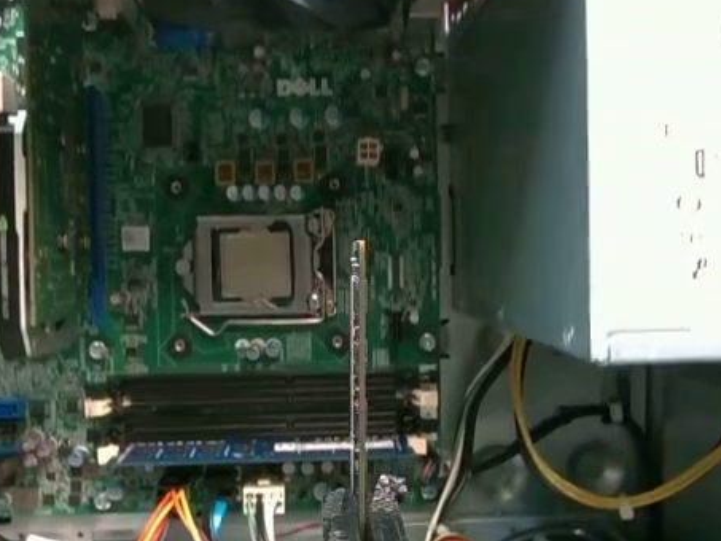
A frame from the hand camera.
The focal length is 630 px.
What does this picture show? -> It shows the inside of a desktop computer, with a green Dell circuit board, a processor in its socket, memory slots and cables, and a gripper reaching in from the bottom edge.
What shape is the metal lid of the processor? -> Roughly square
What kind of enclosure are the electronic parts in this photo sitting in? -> They are inside an open metal computer case.
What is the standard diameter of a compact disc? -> A standard compact disc is 120 millimetres in diameter.
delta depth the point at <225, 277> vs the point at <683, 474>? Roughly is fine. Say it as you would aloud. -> Forty-seven millimetres
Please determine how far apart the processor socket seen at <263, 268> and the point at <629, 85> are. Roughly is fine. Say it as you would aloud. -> One hundred seventy-seven millimetres
